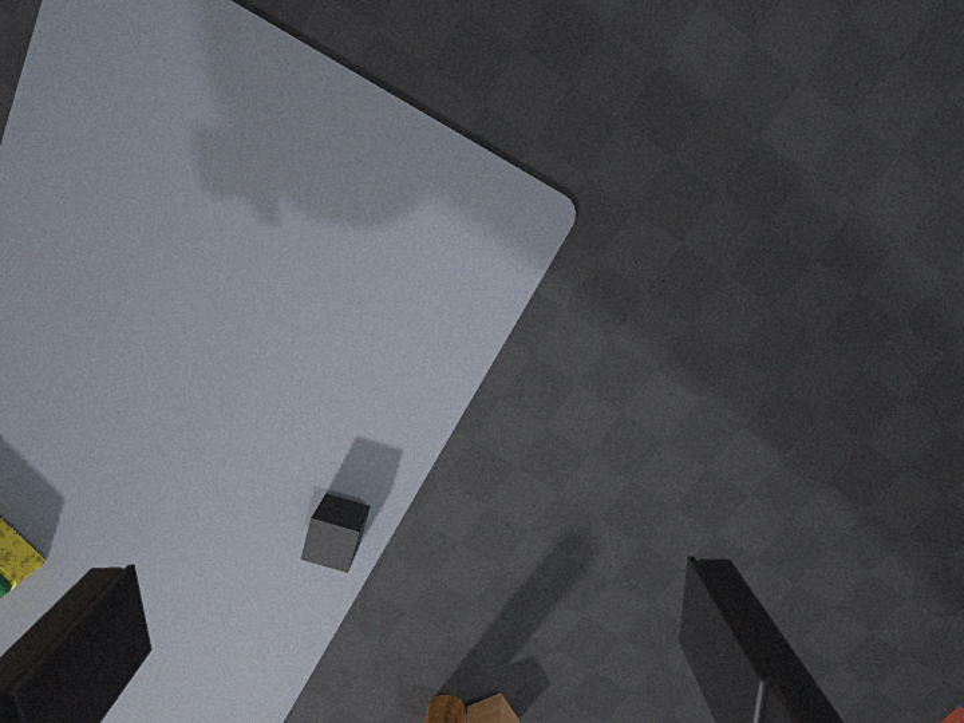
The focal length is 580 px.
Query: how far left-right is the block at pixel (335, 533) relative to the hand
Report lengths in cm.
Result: 6 centimetres left
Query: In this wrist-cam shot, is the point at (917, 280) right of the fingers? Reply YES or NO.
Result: YES
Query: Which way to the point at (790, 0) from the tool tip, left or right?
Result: right
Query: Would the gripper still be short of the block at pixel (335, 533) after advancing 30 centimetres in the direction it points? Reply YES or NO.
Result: NO
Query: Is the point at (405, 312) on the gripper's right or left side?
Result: left
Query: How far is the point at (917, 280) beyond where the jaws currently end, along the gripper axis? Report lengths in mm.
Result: roughly 186 millimetres
